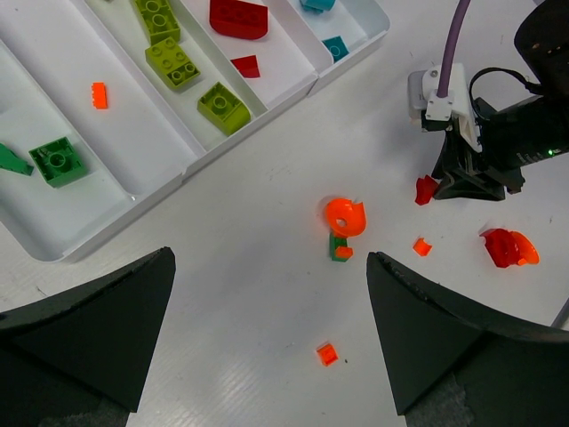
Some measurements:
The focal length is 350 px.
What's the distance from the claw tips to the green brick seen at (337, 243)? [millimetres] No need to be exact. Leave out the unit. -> 235
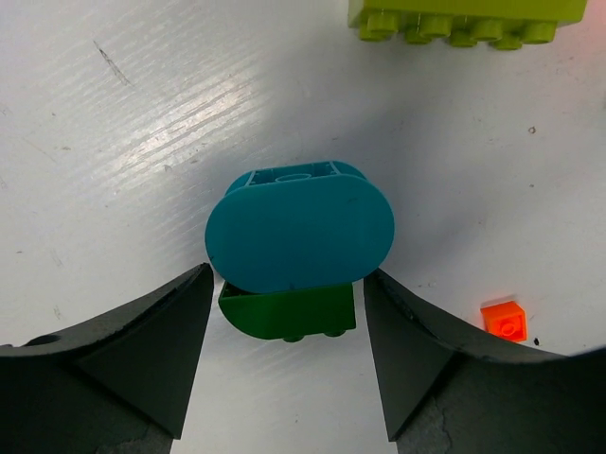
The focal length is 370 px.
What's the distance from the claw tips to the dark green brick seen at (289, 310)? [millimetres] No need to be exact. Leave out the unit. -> 24
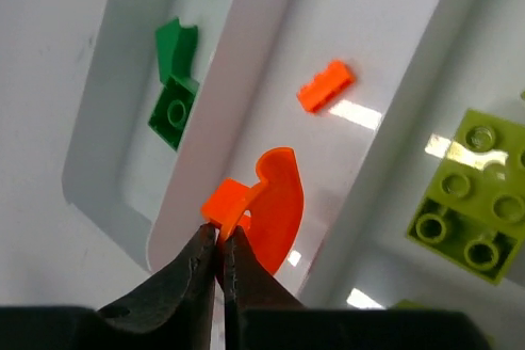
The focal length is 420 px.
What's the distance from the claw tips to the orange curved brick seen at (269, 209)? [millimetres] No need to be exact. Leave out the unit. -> 20
